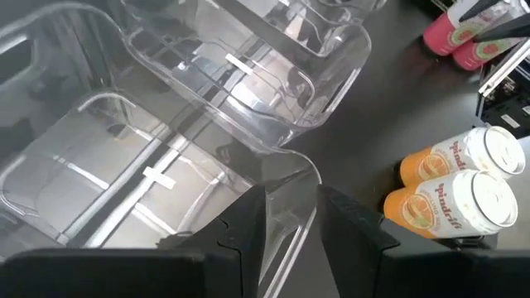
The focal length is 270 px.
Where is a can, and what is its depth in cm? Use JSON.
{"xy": [460, 205], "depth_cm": 25.4}
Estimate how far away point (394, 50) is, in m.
0.468
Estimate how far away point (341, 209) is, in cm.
8.0
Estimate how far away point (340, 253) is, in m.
0.080
